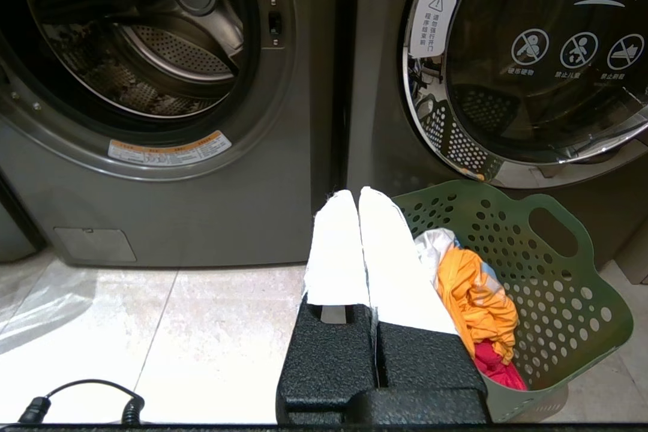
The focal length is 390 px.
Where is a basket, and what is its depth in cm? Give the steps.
Location: (552, 281)
Edge pixels: (477, 182), (569, 380)
Apparent span = sqrt((569 - 477)^2 + (380 - 182)^2) = 218 px
Real span ≈ 37.2 cm
Depth = focal length * real span / apparent span = 390 * 37.2 / 218 = 66.6 cm
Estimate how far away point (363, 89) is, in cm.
64.5
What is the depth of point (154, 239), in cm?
85.5
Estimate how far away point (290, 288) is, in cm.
91.1
